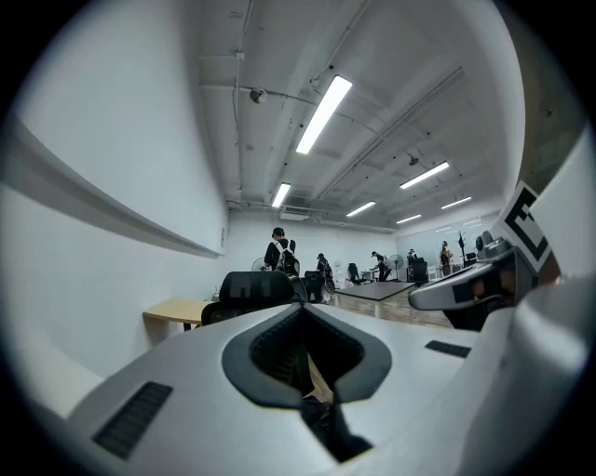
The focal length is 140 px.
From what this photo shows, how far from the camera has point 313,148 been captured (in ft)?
8.229

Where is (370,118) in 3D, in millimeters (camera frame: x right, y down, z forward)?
(1198, -1952, 1748)

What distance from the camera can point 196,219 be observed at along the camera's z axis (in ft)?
5.916

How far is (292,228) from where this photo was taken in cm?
495.1

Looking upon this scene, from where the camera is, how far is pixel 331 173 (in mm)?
3304

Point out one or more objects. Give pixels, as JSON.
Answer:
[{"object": "black strap", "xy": [326, 429]}]

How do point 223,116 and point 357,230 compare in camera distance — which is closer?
point 223,116

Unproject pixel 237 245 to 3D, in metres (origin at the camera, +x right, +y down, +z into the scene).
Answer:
(-1.894, 0.287, 4.213)

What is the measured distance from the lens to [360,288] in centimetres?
201.2

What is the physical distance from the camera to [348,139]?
2.278 m

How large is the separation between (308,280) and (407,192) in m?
4.840

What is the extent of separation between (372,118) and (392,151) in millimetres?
1273

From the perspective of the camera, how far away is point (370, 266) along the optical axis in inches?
222.15

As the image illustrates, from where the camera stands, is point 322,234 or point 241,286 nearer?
point 241,286

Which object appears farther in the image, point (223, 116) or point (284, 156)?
point (284, 156)

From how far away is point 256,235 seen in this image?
4.473 m

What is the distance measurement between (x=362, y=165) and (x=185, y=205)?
3.725m

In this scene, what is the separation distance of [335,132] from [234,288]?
278.6 centimetres
